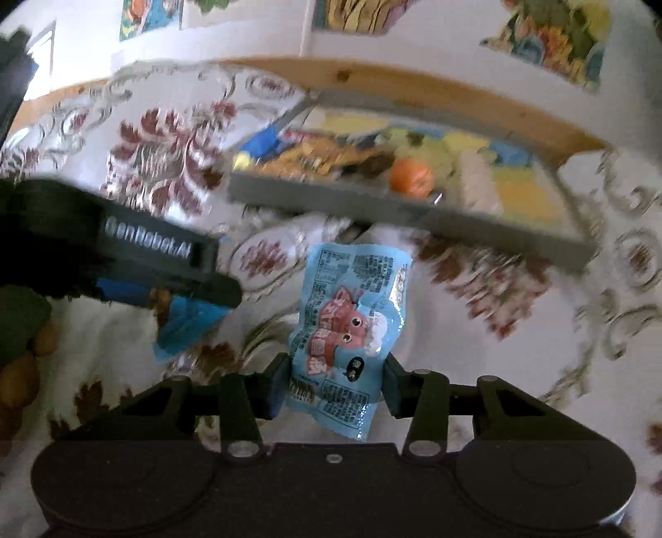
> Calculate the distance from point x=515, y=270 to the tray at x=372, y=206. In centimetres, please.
13.1 cm
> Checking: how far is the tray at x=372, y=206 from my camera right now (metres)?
0.249 m
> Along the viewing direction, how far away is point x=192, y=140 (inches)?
11.3 in
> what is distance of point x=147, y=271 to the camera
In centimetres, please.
8.9 cm
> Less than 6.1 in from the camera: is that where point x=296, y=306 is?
no
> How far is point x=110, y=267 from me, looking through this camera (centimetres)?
8.5 cm
